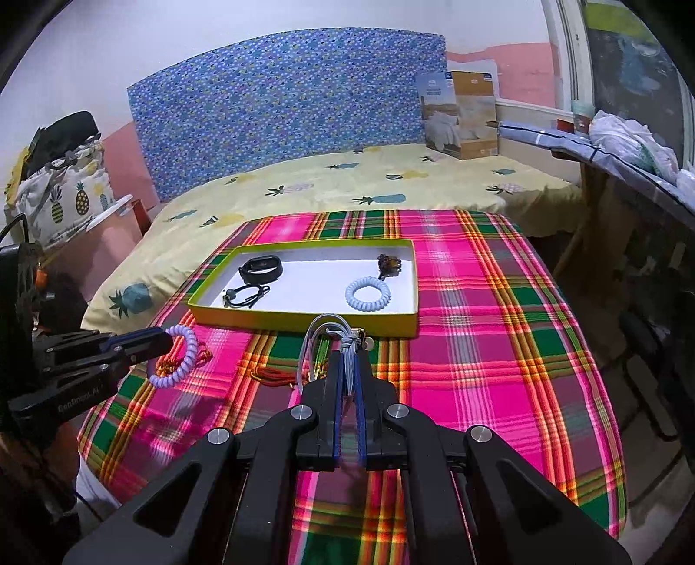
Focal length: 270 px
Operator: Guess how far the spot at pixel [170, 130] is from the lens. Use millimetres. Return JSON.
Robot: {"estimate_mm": 1064}
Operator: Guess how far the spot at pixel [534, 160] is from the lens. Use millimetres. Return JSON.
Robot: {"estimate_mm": 1014}
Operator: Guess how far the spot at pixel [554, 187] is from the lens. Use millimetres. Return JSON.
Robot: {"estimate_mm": 778}
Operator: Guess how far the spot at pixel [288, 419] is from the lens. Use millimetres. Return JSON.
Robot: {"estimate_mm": 75}
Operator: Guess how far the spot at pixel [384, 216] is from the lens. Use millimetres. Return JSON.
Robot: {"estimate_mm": 501}
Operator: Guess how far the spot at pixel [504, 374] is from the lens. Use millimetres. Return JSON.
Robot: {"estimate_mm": 211}
